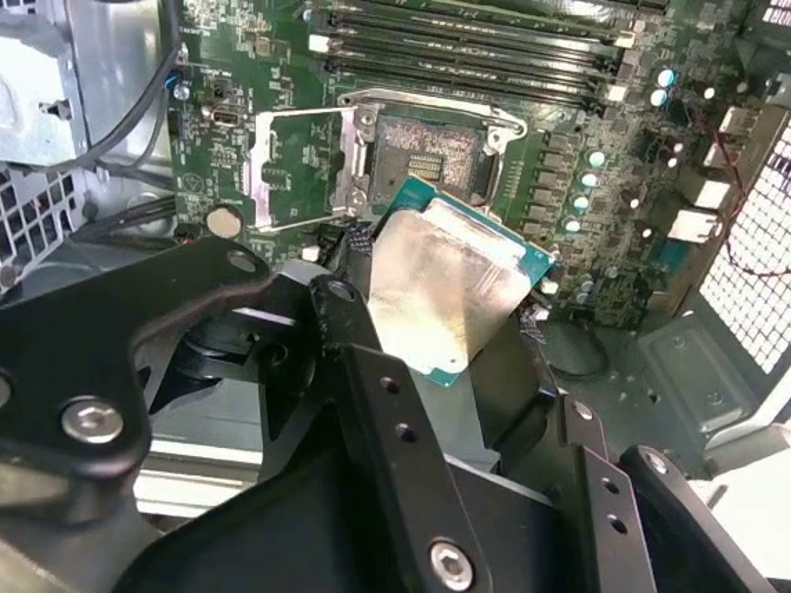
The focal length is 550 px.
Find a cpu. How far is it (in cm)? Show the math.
Location: (447, 296)
Opposite edges: (372, 243), (501, 323)
Span in the image = sqrt((501 - 372)**2 + (323 - 243)**2) = 152 px
Physical span ~ 4.2 cm
Depth = focal length * physical span / span in the image = 550 * 4.2 / 152 = 15.2 cm
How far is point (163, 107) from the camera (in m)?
0.302
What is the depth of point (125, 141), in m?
0.319
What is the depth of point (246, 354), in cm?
10.5
